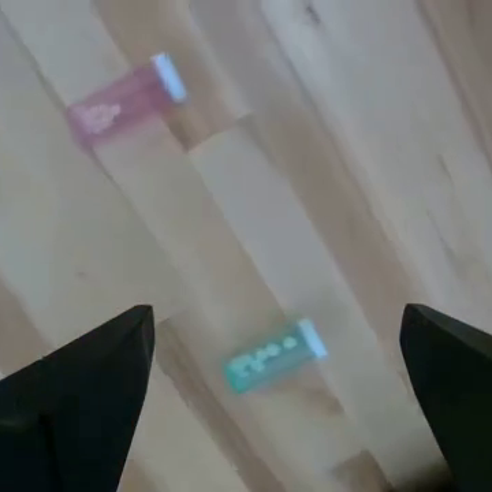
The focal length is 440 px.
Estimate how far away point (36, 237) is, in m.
0.262
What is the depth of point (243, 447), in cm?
30.2
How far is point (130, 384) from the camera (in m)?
0.088
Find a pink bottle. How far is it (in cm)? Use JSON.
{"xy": [148, 90], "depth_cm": 24.6}
